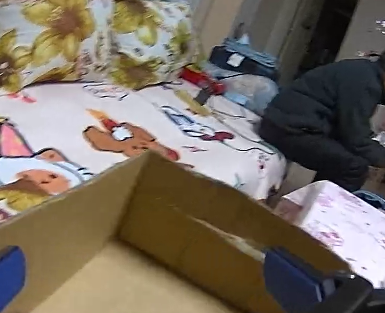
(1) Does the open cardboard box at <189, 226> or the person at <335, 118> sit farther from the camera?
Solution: The person
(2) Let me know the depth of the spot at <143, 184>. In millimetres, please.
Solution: 294 mm
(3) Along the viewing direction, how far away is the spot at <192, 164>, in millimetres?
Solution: 851 mm
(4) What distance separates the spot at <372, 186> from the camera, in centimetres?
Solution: 312.5 cm
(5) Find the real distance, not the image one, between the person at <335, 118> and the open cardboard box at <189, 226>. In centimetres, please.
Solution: 113.2 cm
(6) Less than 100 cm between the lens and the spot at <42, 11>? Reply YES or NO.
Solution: YES
